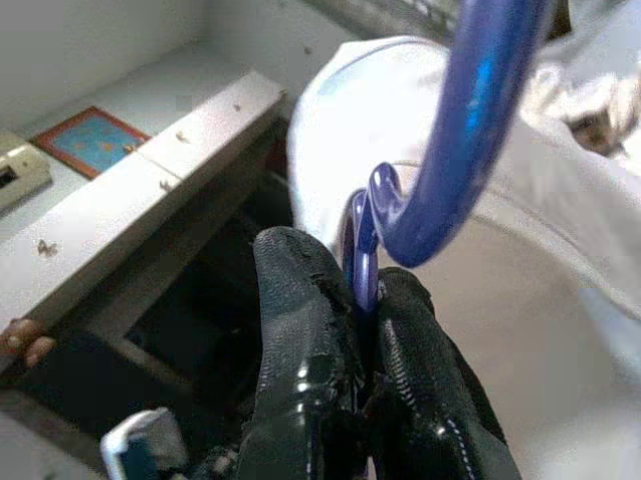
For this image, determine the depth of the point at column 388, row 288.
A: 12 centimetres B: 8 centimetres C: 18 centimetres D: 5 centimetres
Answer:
B
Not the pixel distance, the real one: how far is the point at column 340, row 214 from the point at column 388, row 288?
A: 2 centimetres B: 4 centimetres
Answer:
B
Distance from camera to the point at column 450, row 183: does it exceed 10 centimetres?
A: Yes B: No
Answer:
B
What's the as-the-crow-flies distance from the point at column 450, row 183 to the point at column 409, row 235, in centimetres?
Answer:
1 centimetre
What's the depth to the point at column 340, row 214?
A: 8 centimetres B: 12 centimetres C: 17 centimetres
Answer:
B
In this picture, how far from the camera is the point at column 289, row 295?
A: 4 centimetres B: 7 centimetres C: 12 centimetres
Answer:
B
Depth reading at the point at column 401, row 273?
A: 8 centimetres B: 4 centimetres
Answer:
A
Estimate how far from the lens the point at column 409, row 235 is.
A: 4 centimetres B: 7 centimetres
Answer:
B
